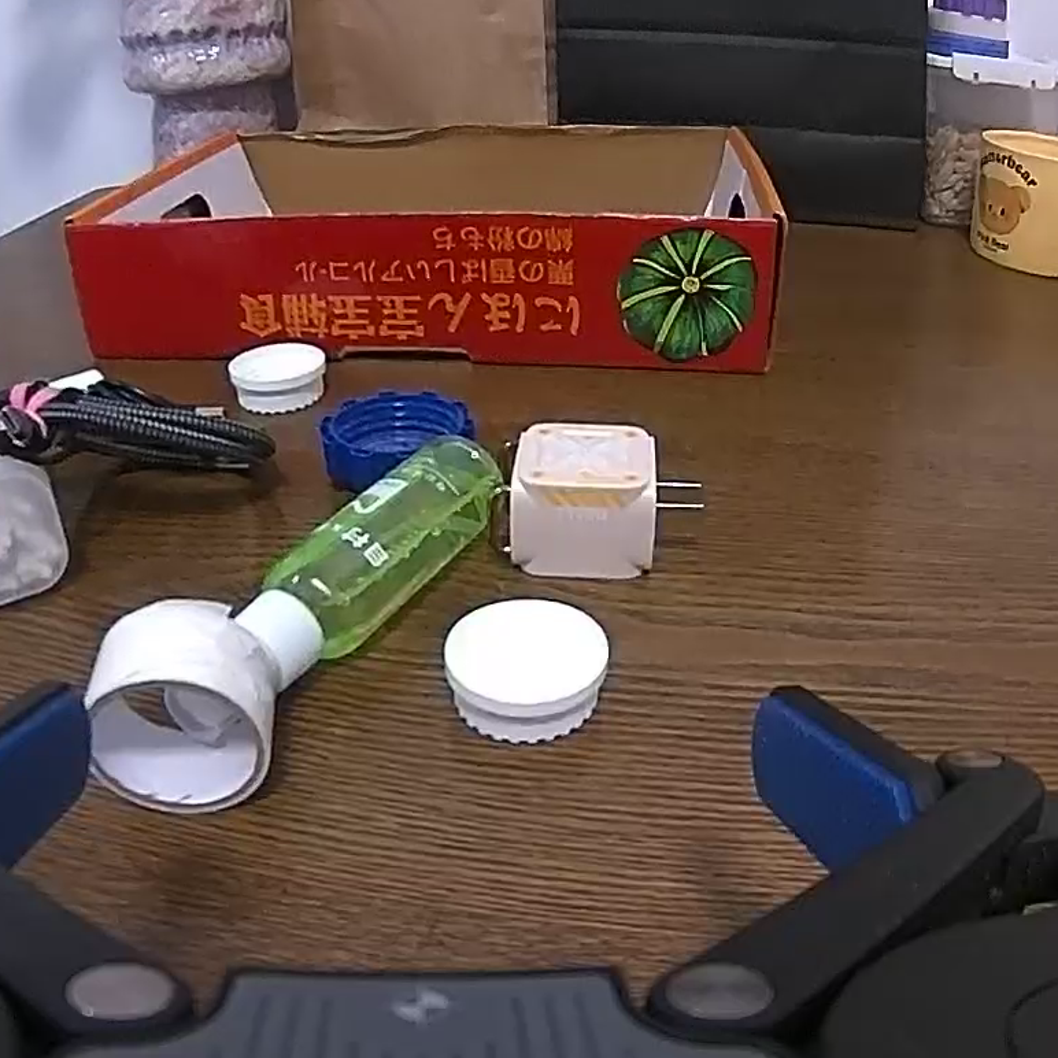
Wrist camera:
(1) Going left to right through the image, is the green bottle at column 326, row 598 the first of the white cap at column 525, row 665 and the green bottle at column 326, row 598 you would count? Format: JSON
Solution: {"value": "yes"}
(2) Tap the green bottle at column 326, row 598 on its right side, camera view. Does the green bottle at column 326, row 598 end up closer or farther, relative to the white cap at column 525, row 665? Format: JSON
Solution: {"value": "farther"}
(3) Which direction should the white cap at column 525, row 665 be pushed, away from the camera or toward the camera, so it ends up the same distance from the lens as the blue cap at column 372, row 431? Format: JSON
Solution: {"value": "away from the camera"}
